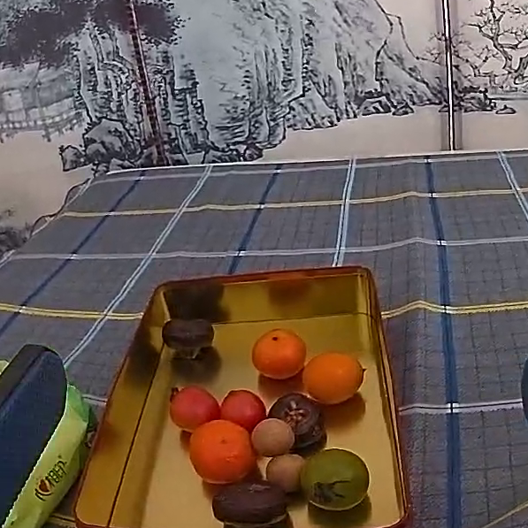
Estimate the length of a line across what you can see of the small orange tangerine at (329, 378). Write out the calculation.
True span: about 4.0 cm
Opposite edges: (302, 378), (363, 378)
Apparent span = 363 - 302 = 61 px
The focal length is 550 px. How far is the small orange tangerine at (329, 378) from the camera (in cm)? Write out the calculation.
Depth = focal length * true span / apparent span = 550 * 4.0 / 61 = 36.1 cm
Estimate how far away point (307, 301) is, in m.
0.441
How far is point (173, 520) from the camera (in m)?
0.280
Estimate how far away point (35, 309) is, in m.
0.500
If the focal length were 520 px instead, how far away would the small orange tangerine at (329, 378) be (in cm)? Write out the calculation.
Depth = focal length * true span / apparent span = 520 * 4.0 / 61 = 34.1 cm
